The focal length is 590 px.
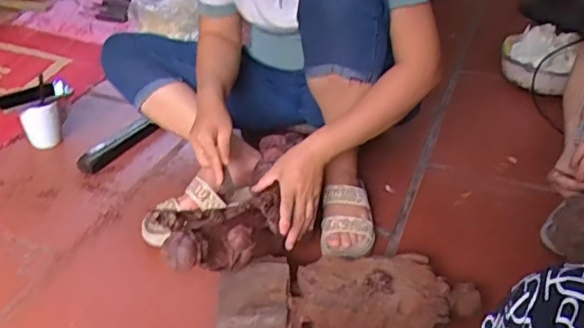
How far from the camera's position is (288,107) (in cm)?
117.8

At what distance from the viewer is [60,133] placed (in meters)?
1.308

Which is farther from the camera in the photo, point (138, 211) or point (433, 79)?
point (138, 211)

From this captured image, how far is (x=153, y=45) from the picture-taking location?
118.6 centimetres

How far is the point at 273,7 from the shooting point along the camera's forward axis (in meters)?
1.023

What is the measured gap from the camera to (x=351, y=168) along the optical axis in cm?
106.0

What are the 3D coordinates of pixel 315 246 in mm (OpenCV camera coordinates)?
(40, 141, 1019)

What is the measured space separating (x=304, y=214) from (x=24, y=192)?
0.603 meters

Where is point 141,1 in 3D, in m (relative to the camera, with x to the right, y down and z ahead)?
(-0.439, -0.476, 1.743)

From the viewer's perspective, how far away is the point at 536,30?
59.95 inches

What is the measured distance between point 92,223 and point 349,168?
477mm

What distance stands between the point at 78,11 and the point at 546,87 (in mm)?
1450

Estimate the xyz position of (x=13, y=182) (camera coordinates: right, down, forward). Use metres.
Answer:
(-0.562, 0.037, 1.202)

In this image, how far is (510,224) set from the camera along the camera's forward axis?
1.175 meters

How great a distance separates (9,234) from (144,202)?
0.244 m

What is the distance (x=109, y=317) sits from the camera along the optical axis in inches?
37.26

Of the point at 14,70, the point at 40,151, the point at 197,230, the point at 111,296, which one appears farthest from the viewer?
the point at 14,70

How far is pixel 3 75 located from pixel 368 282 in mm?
1199

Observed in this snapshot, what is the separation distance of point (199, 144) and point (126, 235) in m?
0.261

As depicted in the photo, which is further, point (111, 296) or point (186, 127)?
point (186, 127)

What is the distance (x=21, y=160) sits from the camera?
124.6 cm

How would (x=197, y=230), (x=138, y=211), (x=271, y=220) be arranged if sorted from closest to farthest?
(x=197, y=230) < (x=271, y=220) < (x=138, y=211)

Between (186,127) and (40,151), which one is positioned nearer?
(186,127)
